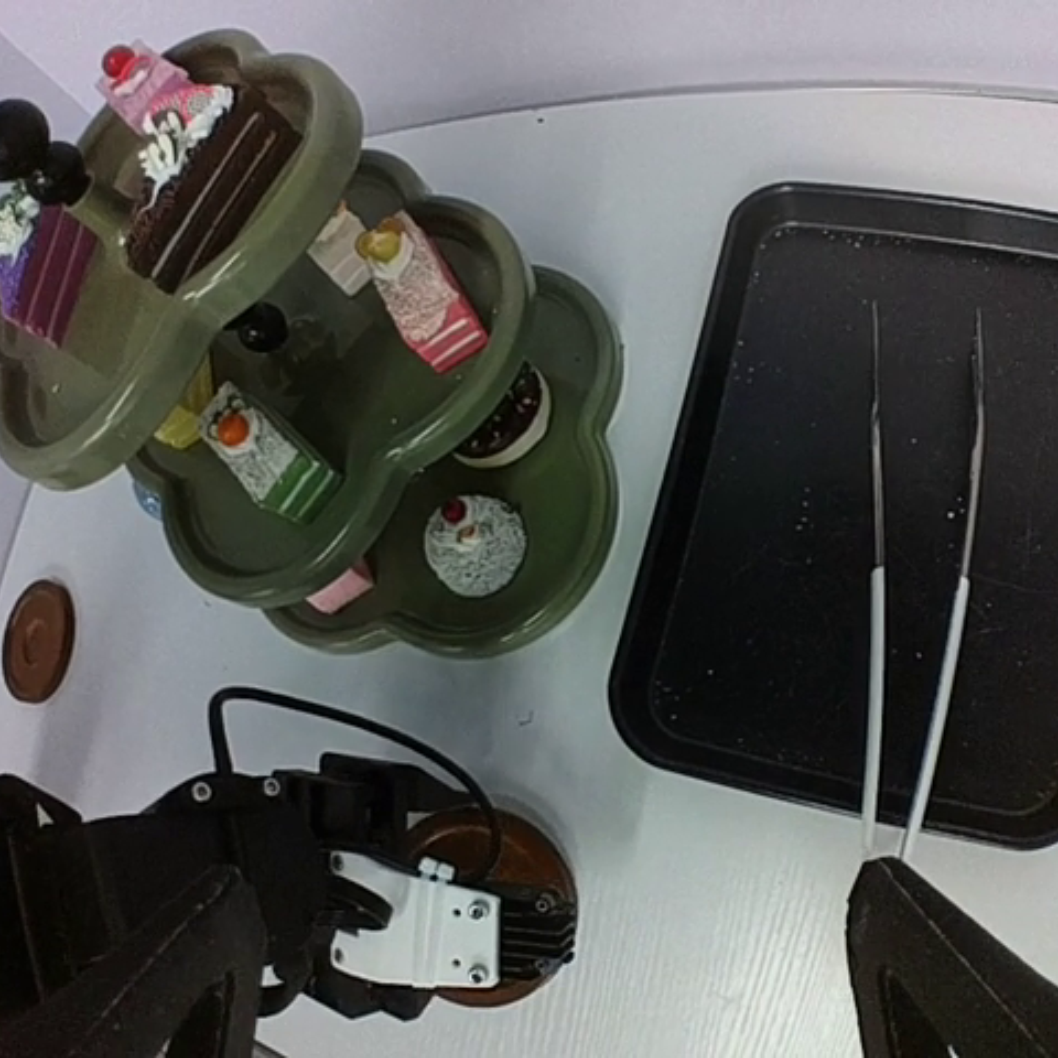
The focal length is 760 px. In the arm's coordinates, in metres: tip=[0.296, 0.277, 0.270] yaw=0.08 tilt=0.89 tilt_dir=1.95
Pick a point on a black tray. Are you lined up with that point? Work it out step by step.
Black tray: at (739, 677)
Where the gripper would land if lowered vertically: (754, 834)
Offset right in the picture ≈ -0.003 m
Offset up in the picture ≈ 0.077 m
Picture right, in the arm's axes = (cos(yaw), sin(yaw)) = (cos(0.08), sin(0.08)) = (0.997, 0.080)
Picture up, in the arm's axes = (-sin(yaw), cos(yaw)) = (-0.080, 0.997)
Move = offset right × picture right + offset up × picture up = -0.003 × (0.997, 0.080) + 0.077 × (-0.080, 0.997) = (-0.009, 0.077) m
Goal = tip + move = (0.296, 0.277) + (-0.009, 0.077) = (0.287, 0.354) m
Length of the move = √((-0.009)² + 0.077²) = 0.078 m
Lined up (within 0.02 m)? 0.078 ≥ 0.02, so no
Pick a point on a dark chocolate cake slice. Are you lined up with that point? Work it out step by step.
Dark chocolate cake slice: at (186, 221)
Where the gripper would land if lowered vertically: (754, 834)
Offset right in the picture ≈ -0.122 m
Offset up in the picture ≈ 0.178 m
Picture right, in the arm's axes = (cos(yaw), sin(yaw)) = (cos(0.08), sin(0.08)) = (0.997, 0.080)
Picture up, in the arm's axes = (-sin(yaw), cos(yaw)) = (-0.080, 0.997)
Move = offset right × picture right + offset up × picture up = -0.122 × (0.997, 0.080) + 0.178 × (-0.080, 0.997) = (-0.136, 0.168) m
Goal = tip + move = (0.296, 0.277) + (-0.136, 0.168) = (0.160, 0.445) m
Length of the move = √((-0.136)² + 0.168²) = 0.216 m
Lined up (within 0.02 m)? 0.216 ≥ 0.02, so no
